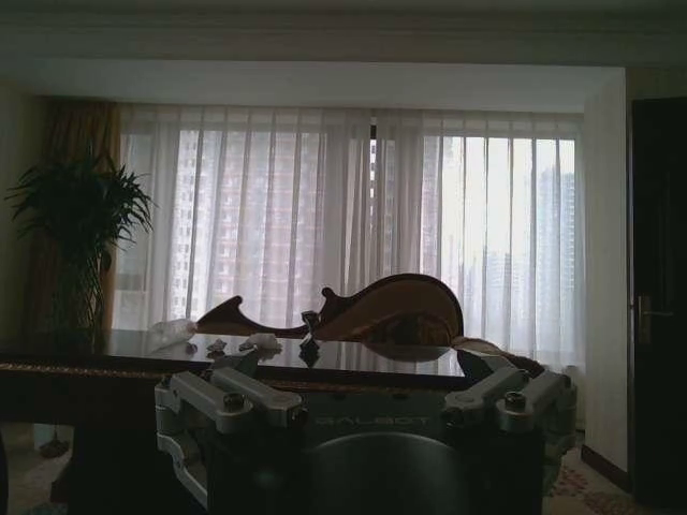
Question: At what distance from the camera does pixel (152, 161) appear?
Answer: 327.3 centimetres

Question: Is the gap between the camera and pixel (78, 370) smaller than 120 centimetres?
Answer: yes

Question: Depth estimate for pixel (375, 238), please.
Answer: 315.5 centimetres

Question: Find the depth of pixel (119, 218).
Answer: 260.2 centimetres

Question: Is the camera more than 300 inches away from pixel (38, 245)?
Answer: no

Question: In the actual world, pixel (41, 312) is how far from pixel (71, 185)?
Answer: 125.2 centimetres

